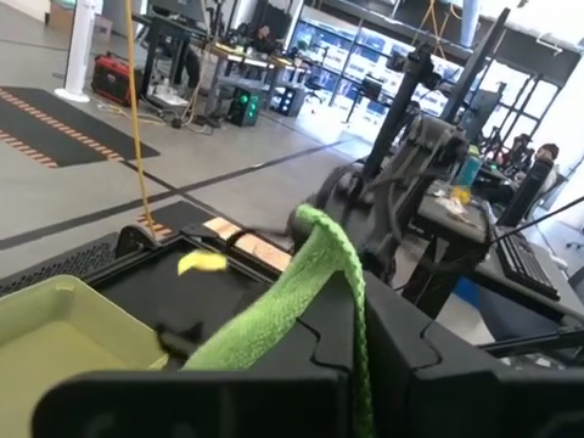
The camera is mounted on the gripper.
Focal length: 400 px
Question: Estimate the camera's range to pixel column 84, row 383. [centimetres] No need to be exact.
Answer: It's 4 centimetres away.

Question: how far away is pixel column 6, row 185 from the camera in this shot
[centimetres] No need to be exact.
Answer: Roughly 248 centimetres.

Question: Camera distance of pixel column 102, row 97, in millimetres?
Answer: It's 4736 millimetres away.

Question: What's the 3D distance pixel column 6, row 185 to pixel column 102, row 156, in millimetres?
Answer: My estimate is 915 millimetres.

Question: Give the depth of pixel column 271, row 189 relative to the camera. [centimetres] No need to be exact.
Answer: The camera is 403 centimetres from pixel column 271, row 189.

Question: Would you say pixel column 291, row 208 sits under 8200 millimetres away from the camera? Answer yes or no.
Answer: yes

